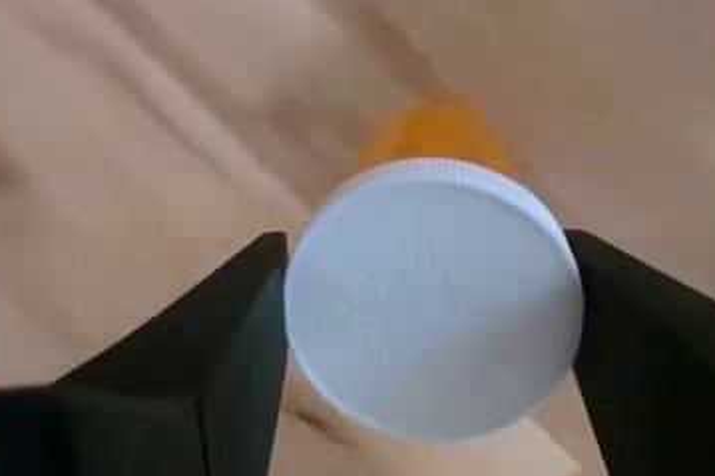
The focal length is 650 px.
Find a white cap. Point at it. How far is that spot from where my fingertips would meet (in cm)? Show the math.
Where the fingertips would meet: at (433, 258), depth ≈ 10.9 cm
White cap: at (435, 297), depth ≈ 9.2 cm
Ahead = object depth - fingertip depth = 9.2 - 10.9 = -1.7 cm
Right of the fingertips ≈ -0.1 cm
Down from the fingertips ≈ 0.3 cm
Total distance = √(ahead² + right² + down²) = √((-1.7)² + (-0.1)² + 0.3²) = 1.7 cm
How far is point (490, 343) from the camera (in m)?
0.09
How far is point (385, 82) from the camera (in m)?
0.18
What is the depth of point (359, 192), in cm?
9.1
